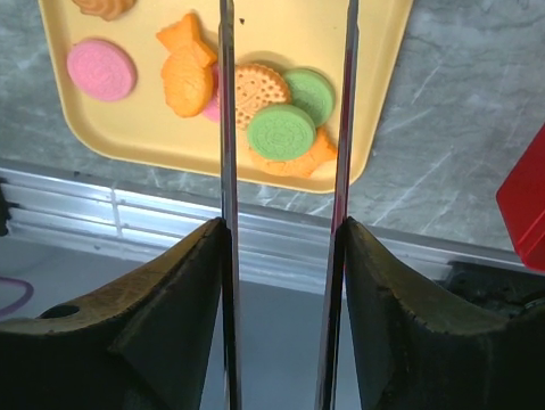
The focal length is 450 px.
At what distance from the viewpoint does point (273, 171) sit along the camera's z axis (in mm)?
326

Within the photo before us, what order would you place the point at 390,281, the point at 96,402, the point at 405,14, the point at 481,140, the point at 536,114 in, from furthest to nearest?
the point at 481,140
the point at 536,114
the point at 405,14
the point at 390,281
the point at 96,402

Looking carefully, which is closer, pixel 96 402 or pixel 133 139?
pixel 96 402

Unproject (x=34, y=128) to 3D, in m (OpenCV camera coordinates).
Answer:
(-0.186, -0.061, 0.357)

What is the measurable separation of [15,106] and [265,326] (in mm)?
315

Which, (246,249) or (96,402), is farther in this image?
(246,249)

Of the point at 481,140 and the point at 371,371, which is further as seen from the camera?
the point at 481,140

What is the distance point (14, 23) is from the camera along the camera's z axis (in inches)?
11.77

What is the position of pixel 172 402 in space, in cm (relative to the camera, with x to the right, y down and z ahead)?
(-2.0, 4.0, 9.6)

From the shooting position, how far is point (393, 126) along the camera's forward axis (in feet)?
1.014

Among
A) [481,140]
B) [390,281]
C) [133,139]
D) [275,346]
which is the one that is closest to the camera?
[390,281]

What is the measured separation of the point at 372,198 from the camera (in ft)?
1.168

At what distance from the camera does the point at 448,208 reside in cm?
35.2

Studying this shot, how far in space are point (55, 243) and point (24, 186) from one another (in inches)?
2.75

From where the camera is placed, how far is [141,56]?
0.977ft

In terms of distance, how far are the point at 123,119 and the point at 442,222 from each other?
0.264 metres

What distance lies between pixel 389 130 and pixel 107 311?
0.267m

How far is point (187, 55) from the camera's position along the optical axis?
0.275 metres

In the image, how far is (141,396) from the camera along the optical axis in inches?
3.12

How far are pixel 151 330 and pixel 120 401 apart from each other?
0.014 m

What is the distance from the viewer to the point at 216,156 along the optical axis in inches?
13.61

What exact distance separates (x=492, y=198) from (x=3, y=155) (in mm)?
400

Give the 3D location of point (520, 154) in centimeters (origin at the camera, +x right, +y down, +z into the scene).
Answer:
(17.8, -3.6, 30.8)
